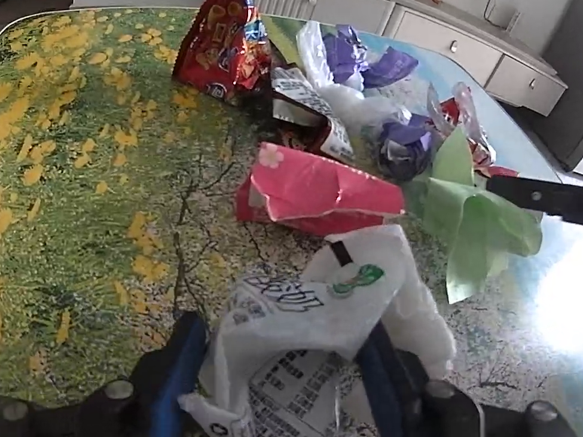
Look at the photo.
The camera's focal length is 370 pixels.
The white plastic wrapper near (286,333) doesn't move, so does the red snack bag near (223,53) have to travel farther from the camera or closer to the camera to get to it?
Closer.
Is the 2 cm opening of the gripper wide enough for the torn pink tissue box near (303,191)?
No.
Is the white plastic wrapper near (286,333) down or up from the torn pink tissue box near (303,191) as it appears in the image?
Down.
Please state how far the red snack bag near (223,53) has to travel left/right, up/down and forward/back, in directions relative to the camera, to get to the torn pink tissue box near (303,191). Give it in cm.
Right 4.8 cm; down 10.0 cm; back 6.7 cm.
